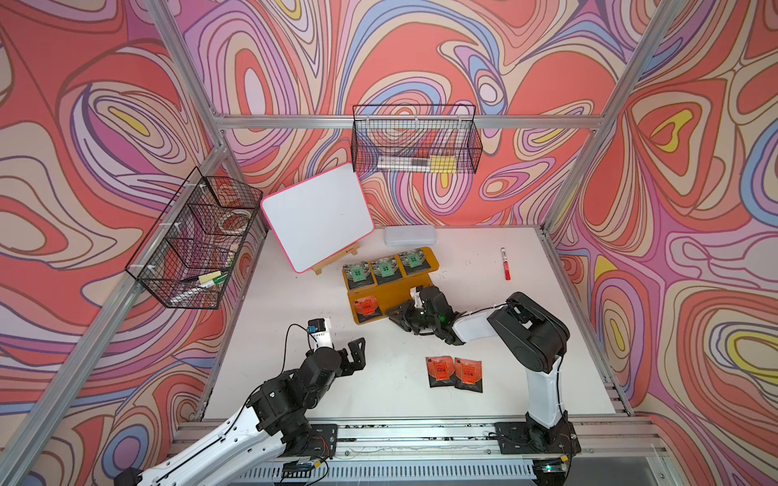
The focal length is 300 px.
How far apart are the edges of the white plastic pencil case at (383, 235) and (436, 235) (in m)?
0.211
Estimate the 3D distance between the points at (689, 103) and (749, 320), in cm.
47.3
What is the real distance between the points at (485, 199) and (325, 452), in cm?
97.9
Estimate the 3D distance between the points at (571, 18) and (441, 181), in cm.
55.1
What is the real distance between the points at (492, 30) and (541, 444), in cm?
100.2
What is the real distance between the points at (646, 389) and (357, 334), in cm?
80.6
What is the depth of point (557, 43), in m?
0.782
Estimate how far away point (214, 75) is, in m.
0.820
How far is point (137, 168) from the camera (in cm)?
64.8
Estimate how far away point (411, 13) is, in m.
0.737
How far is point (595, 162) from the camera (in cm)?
97.8
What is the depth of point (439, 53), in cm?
80.2
